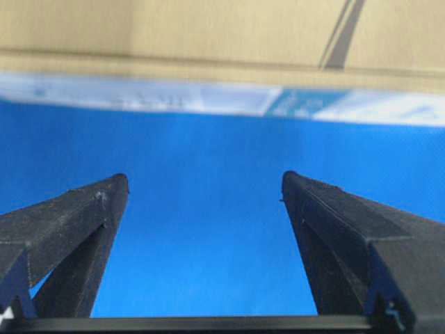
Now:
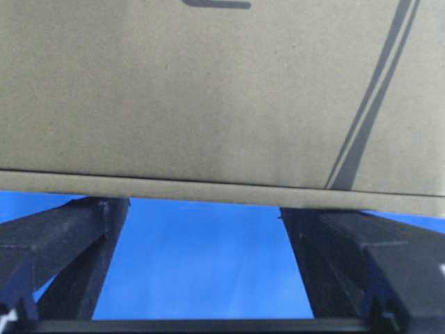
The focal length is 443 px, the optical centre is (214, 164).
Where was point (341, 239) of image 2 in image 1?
on the gripper
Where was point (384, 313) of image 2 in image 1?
on the gripper
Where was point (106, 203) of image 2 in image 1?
on the gripper
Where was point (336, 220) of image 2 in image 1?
on the gripper
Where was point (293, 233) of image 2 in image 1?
on the gripper
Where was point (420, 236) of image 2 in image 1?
on the gripper
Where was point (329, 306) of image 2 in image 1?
on the gripper
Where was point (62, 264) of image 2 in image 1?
on the gripper
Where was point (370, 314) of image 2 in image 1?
on the gripper
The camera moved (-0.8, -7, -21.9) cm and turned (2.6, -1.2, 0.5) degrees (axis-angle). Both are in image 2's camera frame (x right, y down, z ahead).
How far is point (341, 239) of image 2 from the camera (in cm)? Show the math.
In image 1: it moves with the camera, so can't triangulate
Depth ~ 10.5 cm
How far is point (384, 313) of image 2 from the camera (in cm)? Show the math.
In image 1: it moves with the camera, so can't triangulate
Depth ~ 8.6 cm
